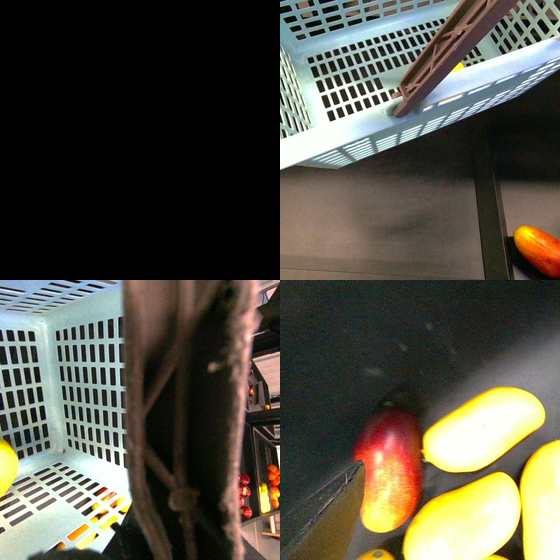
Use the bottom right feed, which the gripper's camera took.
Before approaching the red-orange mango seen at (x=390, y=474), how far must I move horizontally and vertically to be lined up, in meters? 0.056 m to the left, 0.080 m down
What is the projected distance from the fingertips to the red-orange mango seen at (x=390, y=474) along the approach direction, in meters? 0.081 m
